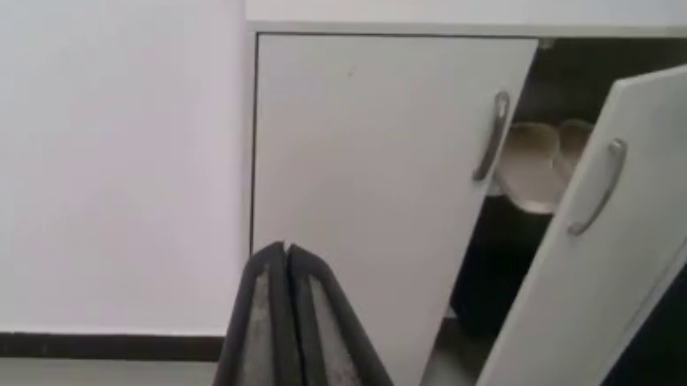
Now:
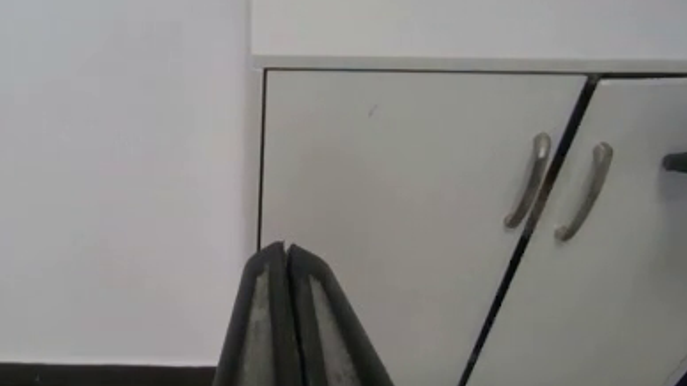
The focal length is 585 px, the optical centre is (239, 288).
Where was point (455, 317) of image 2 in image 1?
[432, 269]
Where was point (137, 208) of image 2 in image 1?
[140, 180]
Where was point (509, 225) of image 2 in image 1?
[476, 179]
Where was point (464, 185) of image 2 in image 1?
[435, 141]
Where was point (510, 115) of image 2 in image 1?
[474, 77]
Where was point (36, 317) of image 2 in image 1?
[44, 288]
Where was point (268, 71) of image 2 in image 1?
[260, 35]
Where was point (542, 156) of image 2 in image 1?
[502, 115]
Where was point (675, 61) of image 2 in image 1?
[615, 28]
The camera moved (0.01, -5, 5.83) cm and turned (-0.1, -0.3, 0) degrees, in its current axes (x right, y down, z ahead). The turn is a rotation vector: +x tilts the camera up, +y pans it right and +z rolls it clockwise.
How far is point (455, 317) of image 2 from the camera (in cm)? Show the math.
In image 1: (432, 269)
Lens distortion: small
Corrected for the turn = (432, 269) rotated by (0.1, 0.3, 0) degrees = (435, 268)
Shift in y = 268 - 317 = -49 px
Pixels from centre = 268 - 288 = -20 px
Depth = (focal length * move down - pixels from centre * move ahead) / shift = (585 * (-5) - (-20) * 5.83) / (-49) = (-2925 - (-116.6)) / (-49) = -2808.4 / (-49) = 57.3 cm
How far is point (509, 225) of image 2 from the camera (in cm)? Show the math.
In image 1: (476, 179)
Lens distortion: small
Corrected for the turn = (476, 179) rotated by (0.1, 0.3, 0) degrees = (480, 178)
Shift in y = 178 - 225 = -47 px
Pixels from centre = 178 - 288 = -110 px
Depth = (focal length * move down - pixels from centre * move ahead) / shift = (585 * (-5) - (-110) * 5.83) / (-47) = (-2925 - (-641.3)) / (-47) = -2283.7 / (-47) = 48.6 cm
